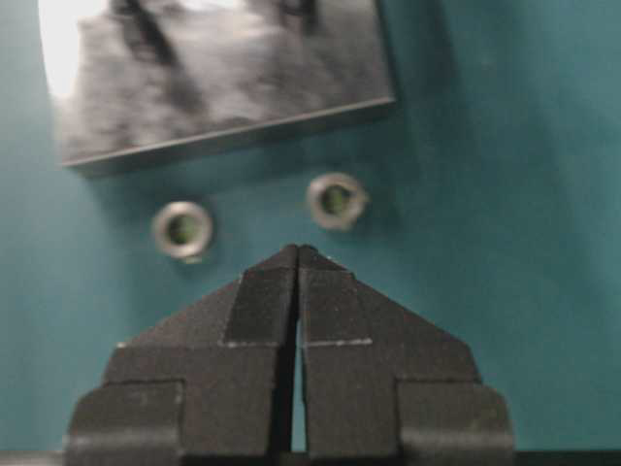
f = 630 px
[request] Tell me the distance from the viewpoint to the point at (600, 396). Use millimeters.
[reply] 281 mm
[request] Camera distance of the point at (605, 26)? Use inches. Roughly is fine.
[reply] 12 in
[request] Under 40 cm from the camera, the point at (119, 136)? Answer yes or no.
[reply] yes
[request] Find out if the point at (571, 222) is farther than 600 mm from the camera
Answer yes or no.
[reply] no
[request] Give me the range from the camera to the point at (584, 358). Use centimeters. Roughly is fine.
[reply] 28 cm
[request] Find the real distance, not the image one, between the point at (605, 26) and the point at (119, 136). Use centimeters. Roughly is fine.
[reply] 24 cm
